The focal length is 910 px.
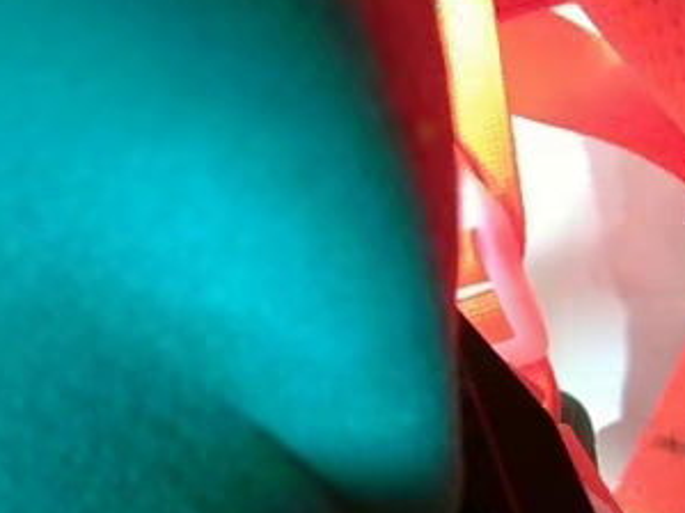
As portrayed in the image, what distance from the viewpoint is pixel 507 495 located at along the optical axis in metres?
0.067

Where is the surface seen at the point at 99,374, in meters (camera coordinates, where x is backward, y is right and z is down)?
(-0.054, -0.015, 0.007)

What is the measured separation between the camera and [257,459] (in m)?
0.060

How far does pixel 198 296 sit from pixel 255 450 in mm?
11

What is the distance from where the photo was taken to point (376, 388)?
6.2 centimetres

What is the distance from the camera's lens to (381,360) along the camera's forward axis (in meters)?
0.061

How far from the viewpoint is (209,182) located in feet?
0.179

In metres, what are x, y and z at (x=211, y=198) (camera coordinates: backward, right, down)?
(-0.055, -0.008, -0.004)

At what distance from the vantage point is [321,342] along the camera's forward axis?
0.195 ft

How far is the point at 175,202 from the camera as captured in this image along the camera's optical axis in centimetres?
5.4

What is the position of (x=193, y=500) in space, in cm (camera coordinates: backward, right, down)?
(-5.7, -0.9, 1.5)

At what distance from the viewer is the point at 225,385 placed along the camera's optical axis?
58mm

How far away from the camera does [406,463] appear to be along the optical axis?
0.065 metres
